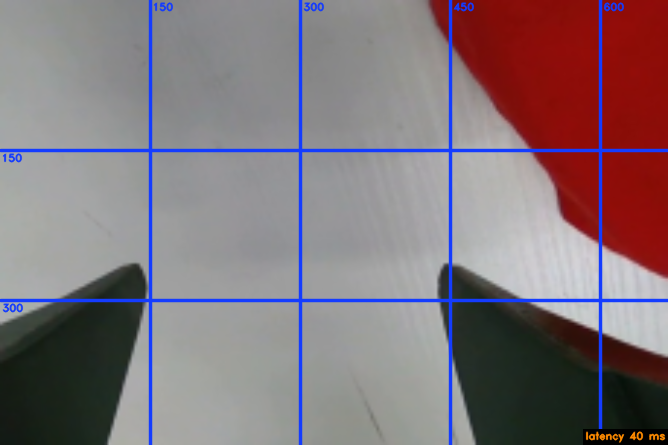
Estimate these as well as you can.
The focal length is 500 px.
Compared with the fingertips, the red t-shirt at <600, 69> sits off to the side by 3.7 inches right.
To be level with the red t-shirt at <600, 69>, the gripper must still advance 1.9 inches.
